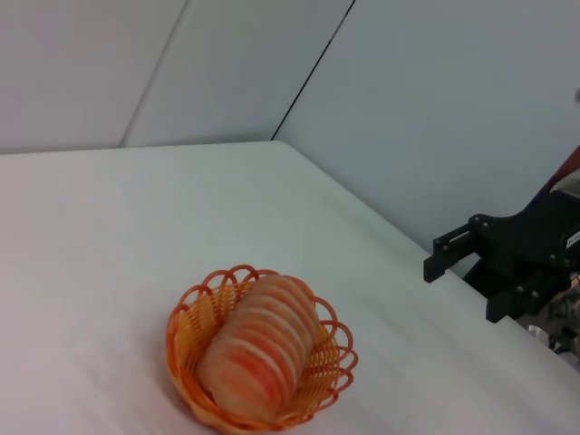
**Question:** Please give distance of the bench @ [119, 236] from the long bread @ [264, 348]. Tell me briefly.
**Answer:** Somewhere around 0.180 m.

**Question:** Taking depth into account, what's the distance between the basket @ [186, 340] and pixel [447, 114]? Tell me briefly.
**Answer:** The distance is about 0.572 m.

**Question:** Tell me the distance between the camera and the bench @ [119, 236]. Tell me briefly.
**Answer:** The bench @ [119, 236] sits about 0.469 m away.

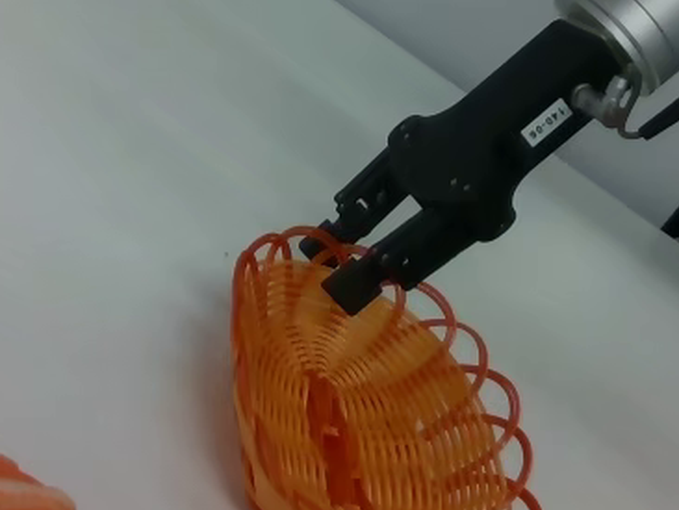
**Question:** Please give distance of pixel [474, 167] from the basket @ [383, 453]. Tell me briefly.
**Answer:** Somewhere around 0.113 m.

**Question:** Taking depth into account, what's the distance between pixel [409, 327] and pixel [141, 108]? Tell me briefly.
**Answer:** The distance is about 0.219 m.

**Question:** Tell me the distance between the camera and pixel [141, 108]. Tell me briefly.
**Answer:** Pixel [141, 108] sits about 0.599 m away.

